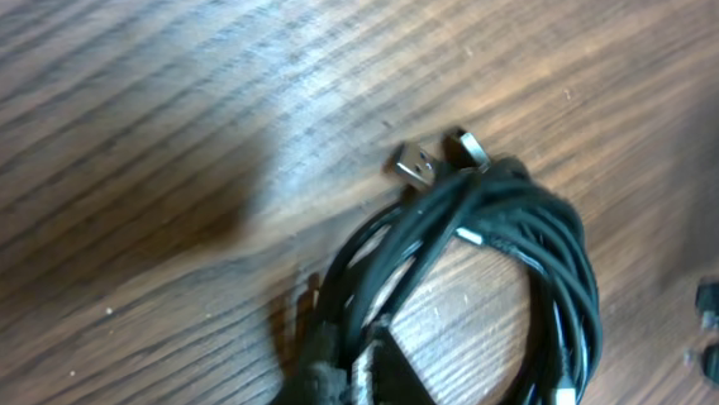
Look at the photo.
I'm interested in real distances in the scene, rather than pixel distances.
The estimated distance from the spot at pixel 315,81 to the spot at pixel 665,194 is 17cm.
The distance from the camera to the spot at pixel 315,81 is 12cm.
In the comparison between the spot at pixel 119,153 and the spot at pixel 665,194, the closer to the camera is the spot at pixel 119,153.
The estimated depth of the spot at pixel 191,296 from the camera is 12cm.
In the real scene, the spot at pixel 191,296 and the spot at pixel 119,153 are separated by 4cm, point to point.
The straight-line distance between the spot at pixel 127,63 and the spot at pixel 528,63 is 13cm.
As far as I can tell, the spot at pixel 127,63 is 11cm from the camera.
